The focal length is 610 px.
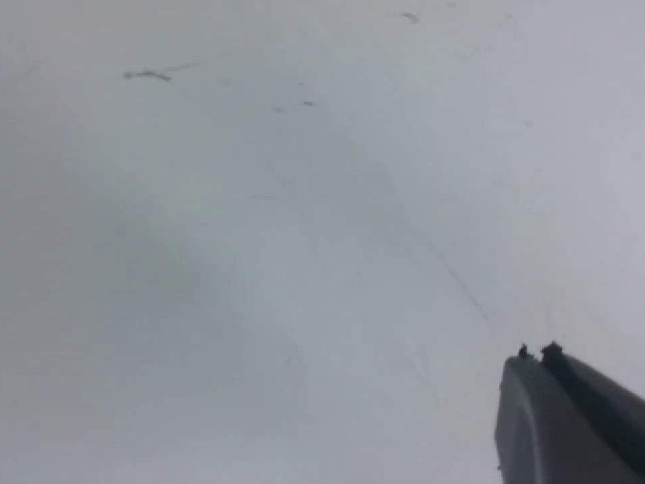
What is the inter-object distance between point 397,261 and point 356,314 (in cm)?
2.7

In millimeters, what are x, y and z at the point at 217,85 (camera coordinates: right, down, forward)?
(-40, -60, 234)

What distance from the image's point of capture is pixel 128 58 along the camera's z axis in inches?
8.95

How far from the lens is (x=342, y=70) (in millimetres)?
254

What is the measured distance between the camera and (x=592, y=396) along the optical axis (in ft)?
0.310

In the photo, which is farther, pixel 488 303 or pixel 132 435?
pixel 488 303

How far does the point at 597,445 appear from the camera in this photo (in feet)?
0.282

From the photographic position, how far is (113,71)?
0.223m

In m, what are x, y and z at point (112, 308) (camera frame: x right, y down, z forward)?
(-0.066, 0.021, 0.189)

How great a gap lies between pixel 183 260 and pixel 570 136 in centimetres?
18.0

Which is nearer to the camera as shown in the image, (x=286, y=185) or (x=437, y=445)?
(x=437, y=445)

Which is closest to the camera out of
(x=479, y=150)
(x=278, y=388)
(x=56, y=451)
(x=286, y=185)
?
(x=56, y=451)

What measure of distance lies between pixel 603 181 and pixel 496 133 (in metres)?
0.052

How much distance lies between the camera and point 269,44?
24.8cm

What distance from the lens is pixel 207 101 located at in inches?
9.04

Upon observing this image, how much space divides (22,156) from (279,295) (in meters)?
0.097

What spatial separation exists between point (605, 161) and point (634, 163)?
0.61 inches

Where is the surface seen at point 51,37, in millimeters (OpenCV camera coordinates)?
(-99, -74, 221)

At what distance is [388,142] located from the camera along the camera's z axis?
0.246 m

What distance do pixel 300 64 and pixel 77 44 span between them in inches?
3.35

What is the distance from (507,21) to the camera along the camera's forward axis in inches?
11.52

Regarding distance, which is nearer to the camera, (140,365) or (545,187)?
(140,365)

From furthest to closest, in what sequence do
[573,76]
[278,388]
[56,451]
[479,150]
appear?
[573,76], [479,150], [278,388], [56,451]
